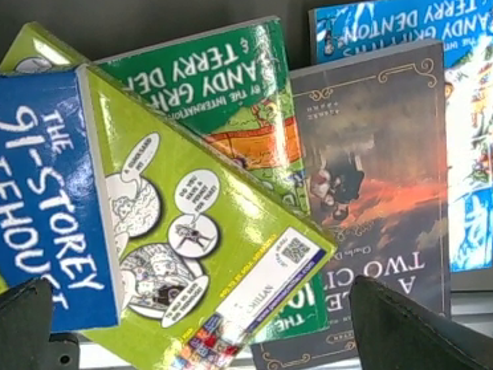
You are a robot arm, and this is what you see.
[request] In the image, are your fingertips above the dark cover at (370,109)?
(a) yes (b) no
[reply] b
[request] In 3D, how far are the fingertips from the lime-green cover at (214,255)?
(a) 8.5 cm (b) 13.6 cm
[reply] b
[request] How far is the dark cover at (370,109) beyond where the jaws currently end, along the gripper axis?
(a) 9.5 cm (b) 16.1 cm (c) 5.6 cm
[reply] b
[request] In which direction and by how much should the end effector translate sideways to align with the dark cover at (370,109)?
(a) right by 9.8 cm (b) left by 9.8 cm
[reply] a
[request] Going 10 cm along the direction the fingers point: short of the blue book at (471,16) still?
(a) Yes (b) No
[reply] a
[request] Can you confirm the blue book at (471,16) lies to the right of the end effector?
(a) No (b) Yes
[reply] b
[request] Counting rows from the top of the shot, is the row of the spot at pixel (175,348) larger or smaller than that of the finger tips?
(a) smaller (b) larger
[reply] b
